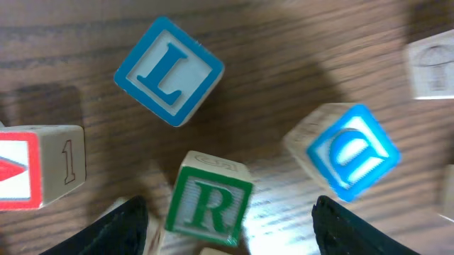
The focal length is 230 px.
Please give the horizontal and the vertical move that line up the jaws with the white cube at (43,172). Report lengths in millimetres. 69 millimetres left, 19 millimetres up
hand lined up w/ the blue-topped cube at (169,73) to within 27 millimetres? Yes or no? no
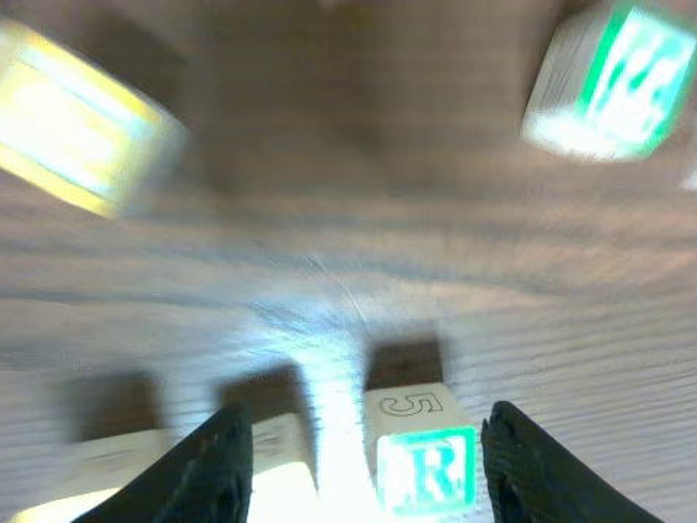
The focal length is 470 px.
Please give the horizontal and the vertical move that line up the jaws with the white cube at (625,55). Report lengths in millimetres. 69 millimetres right, 67 millimetres up
